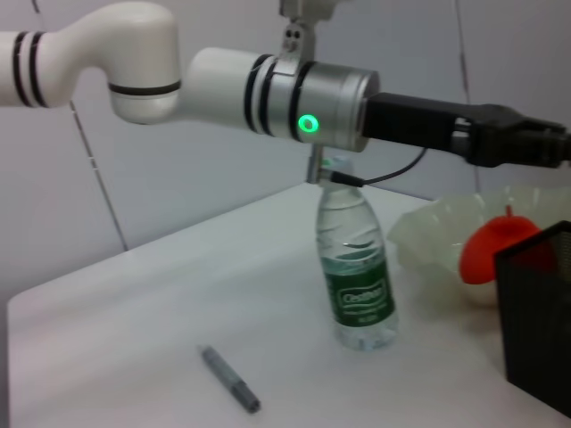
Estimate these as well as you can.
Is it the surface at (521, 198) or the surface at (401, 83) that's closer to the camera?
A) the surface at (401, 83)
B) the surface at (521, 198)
B) the surface at (521, 198)
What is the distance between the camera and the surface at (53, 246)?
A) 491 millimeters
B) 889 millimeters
B) 889 millimeters
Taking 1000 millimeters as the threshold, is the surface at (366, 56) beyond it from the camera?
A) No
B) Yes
A) No
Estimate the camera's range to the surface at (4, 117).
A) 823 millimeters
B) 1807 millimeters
A) 823 millimeters
